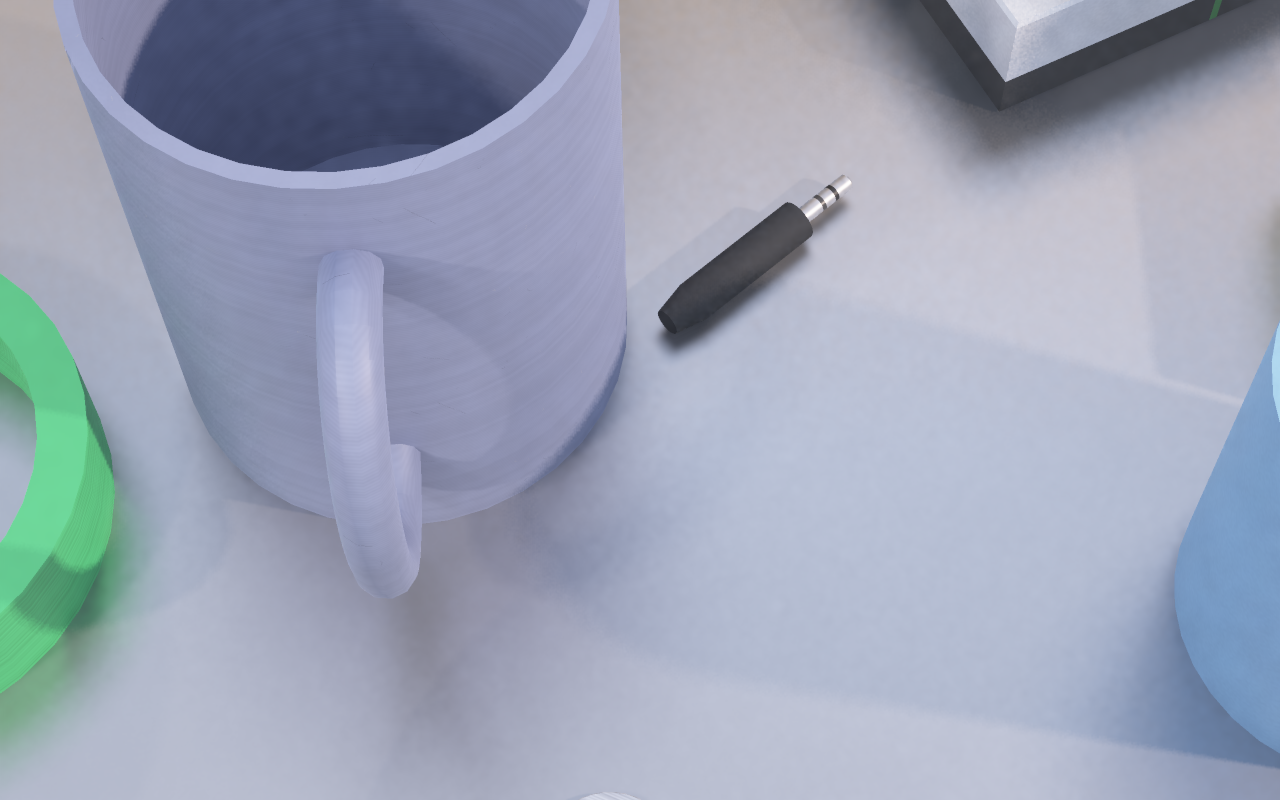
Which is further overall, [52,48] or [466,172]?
[52,48]

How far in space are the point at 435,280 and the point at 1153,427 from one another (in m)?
0.155

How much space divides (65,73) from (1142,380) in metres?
0.230

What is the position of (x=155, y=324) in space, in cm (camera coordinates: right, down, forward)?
(-9.5, -1.5, 46.4)

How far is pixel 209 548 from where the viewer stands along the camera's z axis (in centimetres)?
44.0

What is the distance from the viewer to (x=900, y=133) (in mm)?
484

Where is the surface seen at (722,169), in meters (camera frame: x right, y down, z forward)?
(0.017, -0.047, 0.480)

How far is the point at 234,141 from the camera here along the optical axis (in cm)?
45.2

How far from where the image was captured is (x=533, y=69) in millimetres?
441

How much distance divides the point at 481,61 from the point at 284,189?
0.113 meters

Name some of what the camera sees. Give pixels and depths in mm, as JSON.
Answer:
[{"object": "mug", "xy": [407, 239], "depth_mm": 358}]

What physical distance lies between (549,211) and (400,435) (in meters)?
0.058

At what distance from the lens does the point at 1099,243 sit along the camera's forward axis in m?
0.471

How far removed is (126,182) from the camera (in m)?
0.371

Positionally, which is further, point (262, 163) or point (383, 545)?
point (262, 163)

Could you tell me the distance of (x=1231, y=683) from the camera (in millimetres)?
415

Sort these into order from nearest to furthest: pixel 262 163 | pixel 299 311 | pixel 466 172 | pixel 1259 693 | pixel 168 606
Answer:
pixel 466 172 < pixel 299 311 < pixel 1259 693 < pixel 168 606 < pixel 262 163

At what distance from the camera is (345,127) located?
470 millimetres
